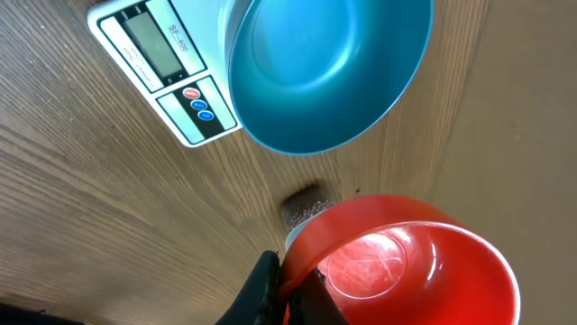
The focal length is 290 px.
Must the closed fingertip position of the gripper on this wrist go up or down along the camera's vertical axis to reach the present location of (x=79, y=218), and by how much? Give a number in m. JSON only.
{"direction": "down", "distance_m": 0.030}

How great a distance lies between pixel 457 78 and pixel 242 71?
0.392m

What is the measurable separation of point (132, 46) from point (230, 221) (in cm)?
29.8

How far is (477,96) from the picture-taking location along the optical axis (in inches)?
19.06

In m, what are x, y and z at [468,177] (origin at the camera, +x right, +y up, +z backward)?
(0.370, -0.030, -0.603)

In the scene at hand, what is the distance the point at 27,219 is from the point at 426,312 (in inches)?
15.06

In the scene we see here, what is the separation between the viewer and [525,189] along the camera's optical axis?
48.9cm

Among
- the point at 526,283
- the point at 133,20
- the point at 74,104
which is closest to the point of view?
the point at 133,20

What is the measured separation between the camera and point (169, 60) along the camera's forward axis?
244mm

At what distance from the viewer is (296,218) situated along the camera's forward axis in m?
0.453

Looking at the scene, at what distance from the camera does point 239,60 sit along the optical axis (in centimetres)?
23.7

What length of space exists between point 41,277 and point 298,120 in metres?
0.383

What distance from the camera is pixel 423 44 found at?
0.778ft

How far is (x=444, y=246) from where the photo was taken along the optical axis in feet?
0.311

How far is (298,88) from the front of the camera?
29.1 centimetres

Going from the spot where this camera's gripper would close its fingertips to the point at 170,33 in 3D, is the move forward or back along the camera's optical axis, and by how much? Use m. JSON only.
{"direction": "forward", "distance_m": 0.133}

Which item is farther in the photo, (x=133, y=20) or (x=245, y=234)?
(x=245, y=234)

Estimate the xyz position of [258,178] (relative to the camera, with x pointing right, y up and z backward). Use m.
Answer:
(-0.045, -0.022, -0.422)

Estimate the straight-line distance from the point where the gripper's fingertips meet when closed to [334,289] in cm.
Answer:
2.3

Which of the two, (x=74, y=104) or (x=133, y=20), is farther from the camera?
(x=74, y=104)

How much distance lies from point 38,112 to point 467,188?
710 millimetres

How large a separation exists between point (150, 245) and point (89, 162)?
16.9 cm

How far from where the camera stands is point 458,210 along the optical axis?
693 millimetres

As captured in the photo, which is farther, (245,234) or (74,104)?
(245,234)

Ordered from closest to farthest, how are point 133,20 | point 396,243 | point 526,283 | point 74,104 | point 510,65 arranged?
point 396,243, point 133,20, point 74,104, point 510,65, point 526,283

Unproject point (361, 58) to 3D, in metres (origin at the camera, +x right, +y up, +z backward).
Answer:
(0.069, 0.100, -0.280)

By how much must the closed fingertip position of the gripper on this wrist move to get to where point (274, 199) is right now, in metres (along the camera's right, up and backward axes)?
(-0.023, -0.026, -0.379)
